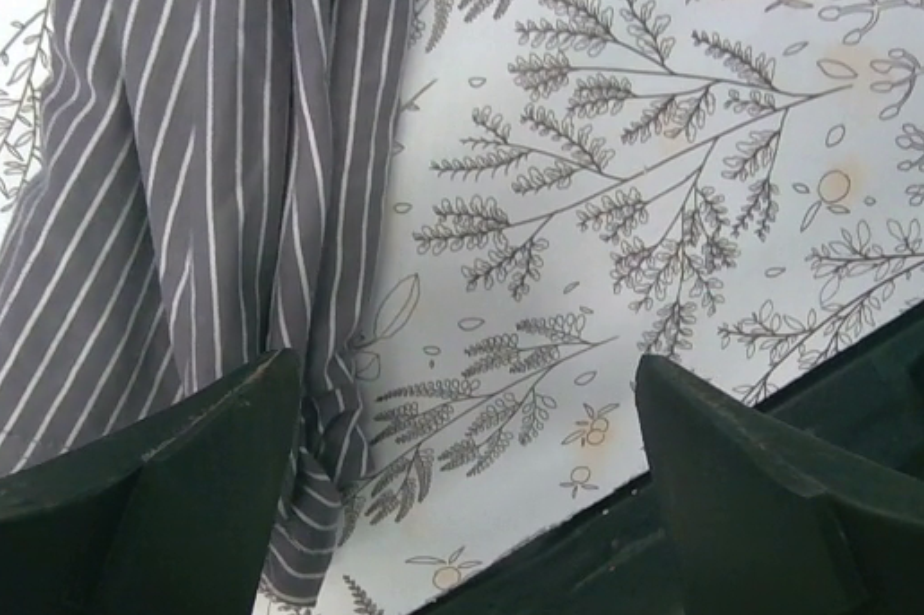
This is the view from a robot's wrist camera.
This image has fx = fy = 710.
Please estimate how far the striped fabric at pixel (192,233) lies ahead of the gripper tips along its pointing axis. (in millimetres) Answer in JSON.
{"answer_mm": 25}

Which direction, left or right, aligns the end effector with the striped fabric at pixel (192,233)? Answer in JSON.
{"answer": "left"}

